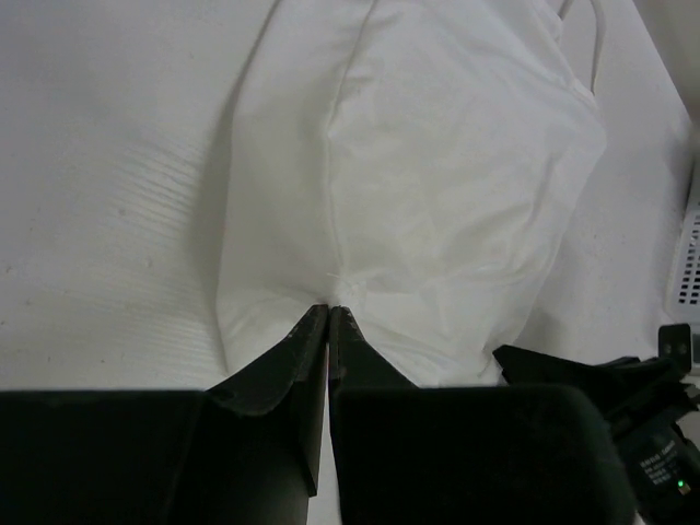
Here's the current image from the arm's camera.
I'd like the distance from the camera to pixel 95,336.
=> Around 7 in
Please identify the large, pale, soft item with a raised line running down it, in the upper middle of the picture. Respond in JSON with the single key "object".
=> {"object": "white cloth item"}
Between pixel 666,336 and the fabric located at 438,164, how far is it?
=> Around 9 in
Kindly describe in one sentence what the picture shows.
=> A dark gripper points towards a white fabric item lying on a white surface, with another black device at the lower right and part of a pale perforated object at the right edge.
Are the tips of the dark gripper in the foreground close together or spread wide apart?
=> Close together
